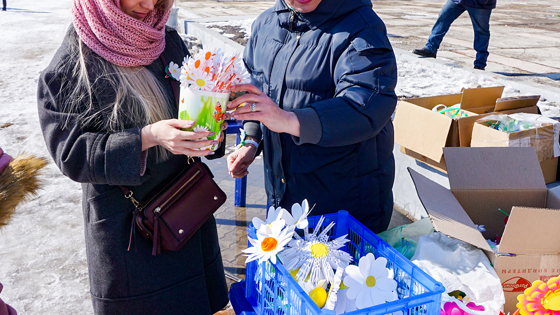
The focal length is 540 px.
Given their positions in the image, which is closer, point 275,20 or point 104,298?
point 104,298

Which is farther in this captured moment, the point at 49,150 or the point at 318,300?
the point at 49,150

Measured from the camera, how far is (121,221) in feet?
5.83

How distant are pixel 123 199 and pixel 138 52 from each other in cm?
48

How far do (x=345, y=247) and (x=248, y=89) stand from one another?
642 millimetres

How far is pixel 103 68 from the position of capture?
5.57 feet

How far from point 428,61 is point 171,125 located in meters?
6.15

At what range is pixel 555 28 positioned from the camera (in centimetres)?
1321

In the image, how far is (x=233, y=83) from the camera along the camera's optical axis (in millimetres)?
1581

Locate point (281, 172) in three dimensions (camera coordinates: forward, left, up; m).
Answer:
(2.16, -0.01, -0.06)

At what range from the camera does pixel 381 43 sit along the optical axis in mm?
1914

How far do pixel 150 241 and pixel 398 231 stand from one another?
97cm

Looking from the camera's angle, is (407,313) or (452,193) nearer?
(407,313)

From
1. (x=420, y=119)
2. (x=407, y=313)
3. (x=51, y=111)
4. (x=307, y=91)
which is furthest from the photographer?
(x=420, y=119)

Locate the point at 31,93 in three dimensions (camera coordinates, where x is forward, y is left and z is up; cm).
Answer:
(792, 361, 94)

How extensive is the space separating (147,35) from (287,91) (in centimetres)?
58

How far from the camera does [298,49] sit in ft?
6.80

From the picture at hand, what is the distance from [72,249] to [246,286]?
227cm

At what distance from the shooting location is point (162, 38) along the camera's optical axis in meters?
1.84

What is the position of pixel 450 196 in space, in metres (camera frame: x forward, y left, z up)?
(2.06, -0.66, -0.15)

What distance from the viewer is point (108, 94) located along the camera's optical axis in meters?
1.71

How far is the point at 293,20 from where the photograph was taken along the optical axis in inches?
84.0

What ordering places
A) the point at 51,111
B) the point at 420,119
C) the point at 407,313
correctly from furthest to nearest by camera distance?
the point at 420,119 → the point at 51,111 → the point at 407,313
